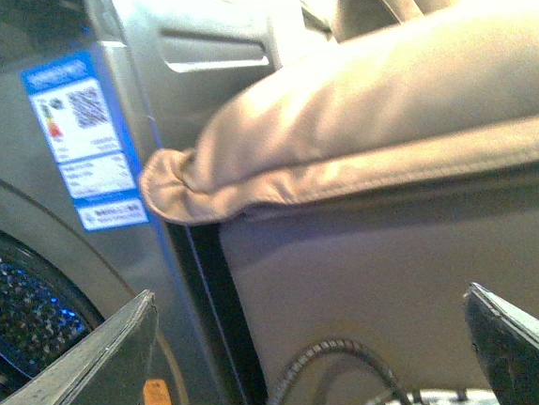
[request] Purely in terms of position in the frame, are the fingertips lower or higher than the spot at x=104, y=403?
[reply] higher
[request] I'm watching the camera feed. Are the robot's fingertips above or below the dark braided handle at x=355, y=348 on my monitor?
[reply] above
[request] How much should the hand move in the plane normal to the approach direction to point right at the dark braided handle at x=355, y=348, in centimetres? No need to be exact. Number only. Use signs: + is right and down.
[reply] (6, 16)
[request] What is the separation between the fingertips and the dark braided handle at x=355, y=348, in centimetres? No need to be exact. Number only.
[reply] 21
